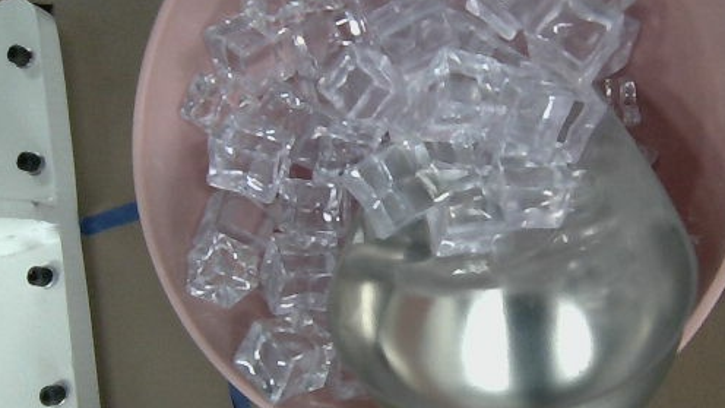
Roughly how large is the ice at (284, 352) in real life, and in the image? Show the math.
Physical size ~ 3.3 cm
Opposite edges: (254, 323), (320, 387)
Apparent size = sqrt((320 - 254)**2 + (387 - 323)**2) = 92 px
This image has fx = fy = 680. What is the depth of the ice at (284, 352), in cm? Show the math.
Distance from the camera = focal length * physical size / apparent size = 680 * 3.3 / 92 = 24.4 cm
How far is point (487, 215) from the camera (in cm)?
16.4
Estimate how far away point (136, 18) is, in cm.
36.4
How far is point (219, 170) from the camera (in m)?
0.246
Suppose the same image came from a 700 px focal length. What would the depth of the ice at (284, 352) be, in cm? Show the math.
Distance from the camera = focal length * physical size / apparent size = 700 * 3.3 / 92 = 25.1 cm
